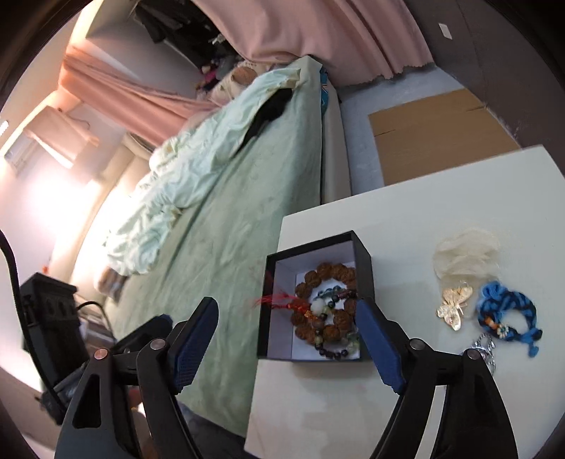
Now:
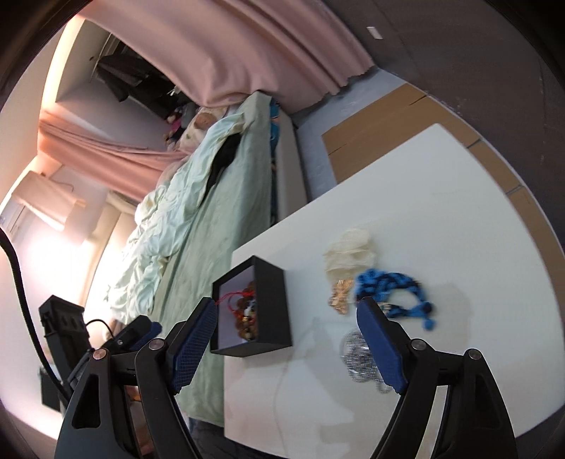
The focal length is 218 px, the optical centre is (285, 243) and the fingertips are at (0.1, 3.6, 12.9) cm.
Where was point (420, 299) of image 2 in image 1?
[531, 324]
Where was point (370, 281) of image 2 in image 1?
[496, 297]
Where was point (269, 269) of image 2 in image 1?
[363, 252]
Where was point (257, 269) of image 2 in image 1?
[355, 249]
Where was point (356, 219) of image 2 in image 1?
[468, 217]
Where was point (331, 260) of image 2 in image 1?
[456, 261]
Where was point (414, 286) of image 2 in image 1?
[530, 310]
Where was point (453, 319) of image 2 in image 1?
[555, 350]
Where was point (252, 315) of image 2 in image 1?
[328, 311]
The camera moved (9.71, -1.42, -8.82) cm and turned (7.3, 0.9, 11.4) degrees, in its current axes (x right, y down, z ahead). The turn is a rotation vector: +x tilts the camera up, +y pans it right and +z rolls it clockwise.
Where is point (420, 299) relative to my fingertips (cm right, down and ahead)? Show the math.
In image 1: (531, 324)
Lens distortion: too large to triangulate
Depth by eye ~ 16.3 cm
Right of the camera ~ 12.0 cm
Down from the camera ~ 5.0 cm
Offset = (right, down, depth) - fingertips = (12.0, 5.0, 16.3) - (0.1, 3.6, 12.9) = (11.9, 1.4, 3.4) cm
Would the fingertips close on that exact spot? no
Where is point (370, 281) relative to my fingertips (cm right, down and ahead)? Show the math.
In image 1: (496, 297)
Lens distortion: too large to triangulate
Depth by eye ~ 19.8 cm
Right of the camera ~ 8.2 cm
Down from the camera ~ 3.7 cm
Offset = (right, down, depth) - fingertips = (8.2, 3.7, 19.8) - (0.1, 3.6, 12.9) = (8.1, 0.1, 6.9) cm
Would the fingertips close on that exact spot? no
